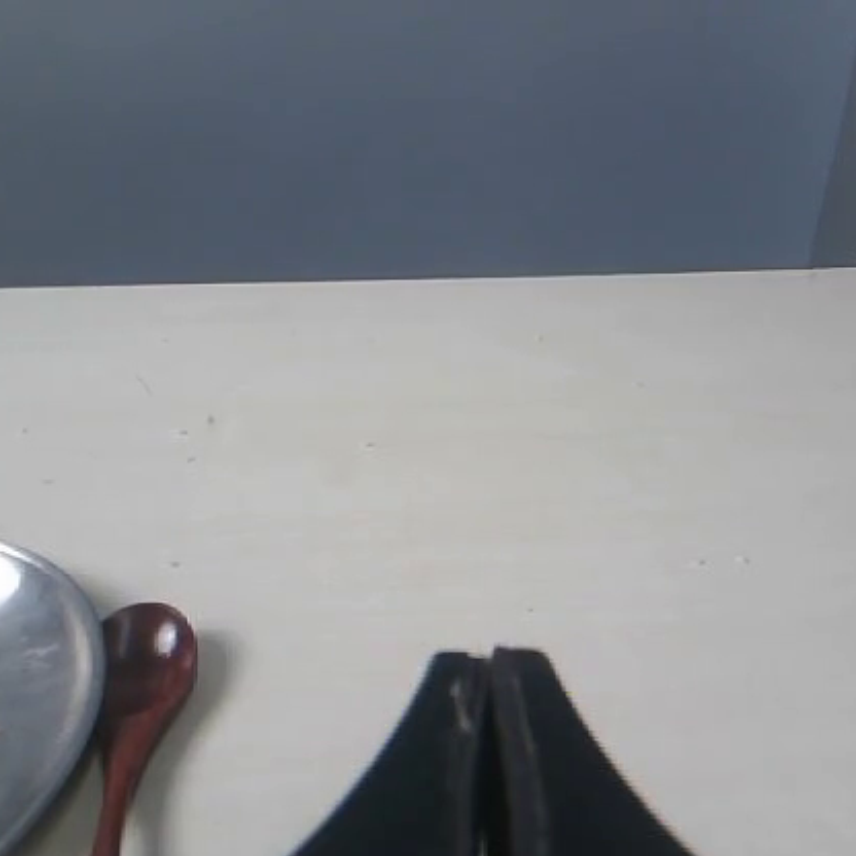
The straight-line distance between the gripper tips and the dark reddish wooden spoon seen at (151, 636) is 27.3 cm.
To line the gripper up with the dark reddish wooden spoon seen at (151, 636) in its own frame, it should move 12.0 cm left and 11.6 cm down.
